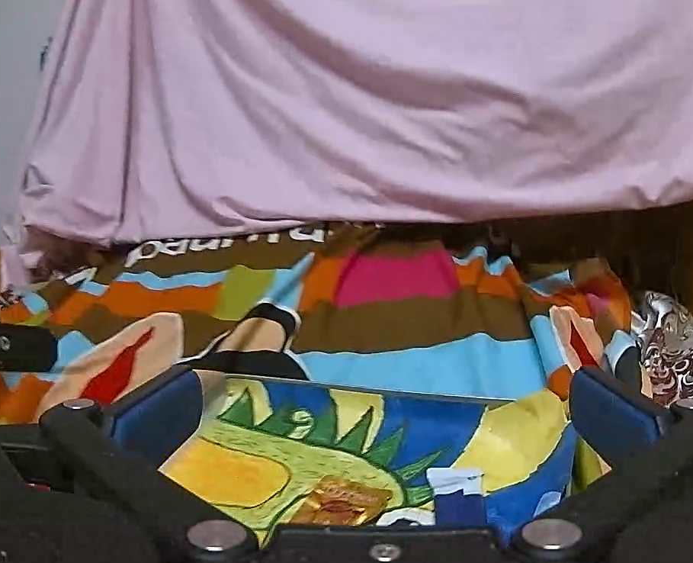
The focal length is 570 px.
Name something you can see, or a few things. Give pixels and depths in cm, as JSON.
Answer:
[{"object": "gold packet", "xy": [338, 500], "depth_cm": 44.1}]

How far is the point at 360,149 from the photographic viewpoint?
2.475 ft

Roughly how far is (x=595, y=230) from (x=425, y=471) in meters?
0.437

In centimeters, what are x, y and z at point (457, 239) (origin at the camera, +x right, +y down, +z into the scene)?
(14.4, -5.4, 72.7)

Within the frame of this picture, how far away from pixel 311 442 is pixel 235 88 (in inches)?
23.64

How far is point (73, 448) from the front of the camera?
0.255 feet

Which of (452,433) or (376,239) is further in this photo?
(376,239)

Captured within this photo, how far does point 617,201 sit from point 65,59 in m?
0.980

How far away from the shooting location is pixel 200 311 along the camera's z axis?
0.665 metres

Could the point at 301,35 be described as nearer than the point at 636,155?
No

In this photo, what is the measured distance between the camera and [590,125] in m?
0.612

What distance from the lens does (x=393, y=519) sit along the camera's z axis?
415mm

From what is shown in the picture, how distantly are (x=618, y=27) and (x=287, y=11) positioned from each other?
1.624ft

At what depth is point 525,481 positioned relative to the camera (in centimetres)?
42.6

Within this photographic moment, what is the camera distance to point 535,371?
54.6 cm

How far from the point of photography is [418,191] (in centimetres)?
70.9

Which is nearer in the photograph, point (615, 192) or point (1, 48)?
point (615, 192)

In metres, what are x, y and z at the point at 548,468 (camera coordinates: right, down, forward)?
(0.157, 0.150, 0.415)
